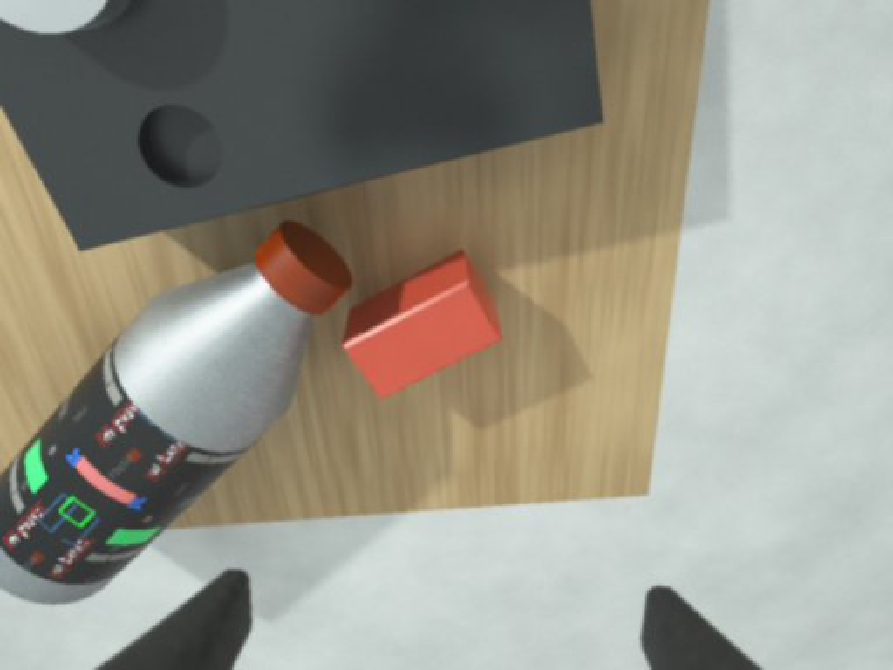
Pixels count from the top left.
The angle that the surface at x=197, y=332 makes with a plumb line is 47 deg.
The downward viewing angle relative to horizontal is 61 deg.
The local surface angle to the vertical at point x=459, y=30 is 90 deg.
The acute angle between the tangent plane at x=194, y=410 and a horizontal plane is 2 deg.
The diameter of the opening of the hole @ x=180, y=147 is 2.3cm.
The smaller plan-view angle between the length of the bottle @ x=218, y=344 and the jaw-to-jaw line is 47 deg.
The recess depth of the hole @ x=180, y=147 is 0.8cm.
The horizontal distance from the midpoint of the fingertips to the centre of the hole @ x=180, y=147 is 8.0cm.
